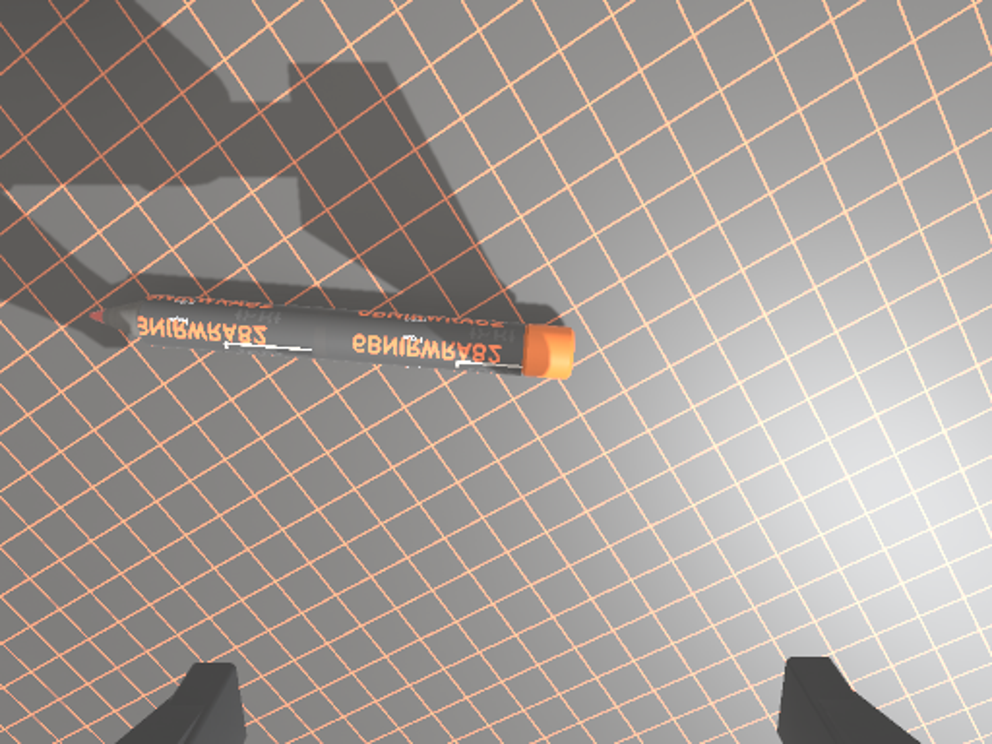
In the tool frame, the marker's up/down displacement from the approach line is 4.8 centimeters up.
From the viewpoint of this photo, the point at (458,632) is 20.9 centimeters away.
Relative to my fingers, the marker is on my left.
Laterally, the point at (739,591) lies away from the gripper tips by 7.3 centimeters right.
The scene depth at the marker is 16.4 centimeters.
